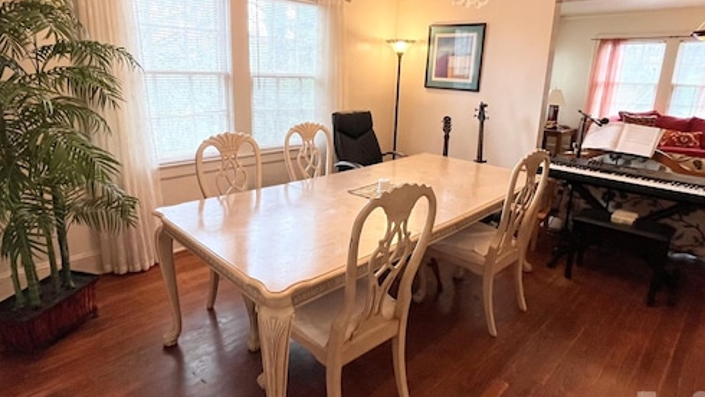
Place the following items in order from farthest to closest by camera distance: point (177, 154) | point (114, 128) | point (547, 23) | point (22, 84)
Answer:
point (547, 23) → point (177, 154) → point (114, 128) → point (22, 84)

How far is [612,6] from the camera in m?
6.49

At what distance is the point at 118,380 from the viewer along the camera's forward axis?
1.84m

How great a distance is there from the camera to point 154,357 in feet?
6.58

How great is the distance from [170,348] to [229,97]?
2056 mm

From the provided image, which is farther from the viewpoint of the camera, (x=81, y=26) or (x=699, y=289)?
(x=699, y=289)

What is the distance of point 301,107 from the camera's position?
4018 millimetres

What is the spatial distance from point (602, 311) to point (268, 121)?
9.25ft

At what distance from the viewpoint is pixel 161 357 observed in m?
2.01

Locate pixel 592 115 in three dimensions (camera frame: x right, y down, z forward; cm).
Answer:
(391, -135, 748)

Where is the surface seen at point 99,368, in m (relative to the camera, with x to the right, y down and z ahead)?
(-1.17, 0.79, 1.90)

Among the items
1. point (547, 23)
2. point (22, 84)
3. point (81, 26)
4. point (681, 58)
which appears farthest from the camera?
point (681, 58)

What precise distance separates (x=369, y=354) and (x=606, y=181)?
2.12m

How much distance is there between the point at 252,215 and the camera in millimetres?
1942

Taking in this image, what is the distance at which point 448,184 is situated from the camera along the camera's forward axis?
2.58 meters

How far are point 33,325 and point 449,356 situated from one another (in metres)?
2.00

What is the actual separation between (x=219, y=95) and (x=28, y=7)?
158cm

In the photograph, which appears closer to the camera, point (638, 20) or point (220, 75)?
point (220, 75)

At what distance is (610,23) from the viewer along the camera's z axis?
7009 millimetres

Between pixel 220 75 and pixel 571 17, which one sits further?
pixel 571 17

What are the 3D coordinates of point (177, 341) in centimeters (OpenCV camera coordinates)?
(-89, 73, 212)

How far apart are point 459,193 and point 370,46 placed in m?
2.66

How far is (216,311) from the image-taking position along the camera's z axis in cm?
244
